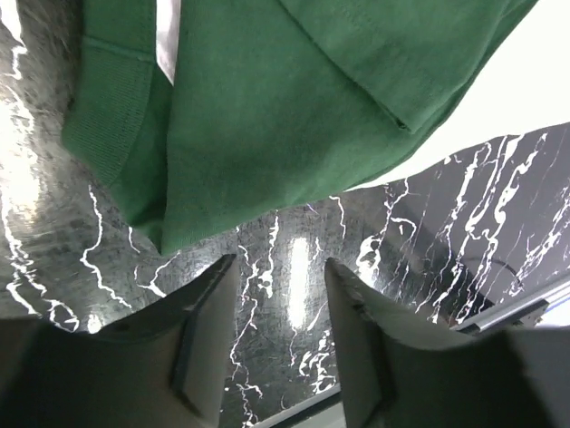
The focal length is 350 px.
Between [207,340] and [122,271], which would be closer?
[207,340]

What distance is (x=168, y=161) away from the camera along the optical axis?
15.2cm

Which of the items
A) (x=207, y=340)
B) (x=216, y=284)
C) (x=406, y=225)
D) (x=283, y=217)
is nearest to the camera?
(x=207, y=340)

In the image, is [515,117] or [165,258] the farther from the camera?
[515,117]

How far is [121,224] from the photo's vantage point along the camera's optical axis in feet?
0.58

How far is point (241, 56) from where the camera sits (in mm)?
147

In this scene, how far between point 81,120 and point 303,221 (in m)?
0.14

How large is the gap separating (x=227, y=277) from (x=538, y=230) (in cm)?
45.3

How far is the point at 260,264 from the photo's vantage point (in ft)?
0.78

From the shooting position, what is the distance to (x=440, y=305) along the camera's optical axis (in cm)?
40.5

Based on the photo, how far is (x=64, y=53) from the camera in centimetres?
13.3

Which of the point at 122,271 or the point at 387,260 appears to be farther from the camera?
the point at 387,260

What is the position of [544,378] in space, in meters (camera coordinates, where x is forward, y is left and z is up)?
(0.031, -0.023, -0.015)

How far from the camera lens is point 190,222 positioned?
0.533 ft

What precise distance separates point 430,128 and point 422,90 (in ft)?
0.09

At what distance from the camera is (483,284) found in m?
0.43

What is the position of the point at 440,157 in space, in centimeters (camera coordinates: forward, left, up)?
(22.2, -9.8, 3.6)

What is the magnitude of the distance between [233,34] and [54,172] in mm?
96

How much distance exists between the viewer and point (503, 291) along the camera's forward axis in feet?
1.57

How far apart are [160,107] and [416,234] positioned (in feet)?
0.78

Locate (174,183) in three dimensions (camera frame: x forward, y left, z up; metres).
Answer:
(0.155, 0.049, 0.013)

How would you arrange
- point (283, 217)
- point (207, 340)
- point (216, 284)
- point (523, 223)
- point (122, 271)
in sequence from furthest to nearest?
point (523, 223) → point (283, 217) → point (122, 271) → point (216, 284) → point (207, 340)

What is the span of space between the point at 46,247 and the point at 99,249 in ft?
0.07
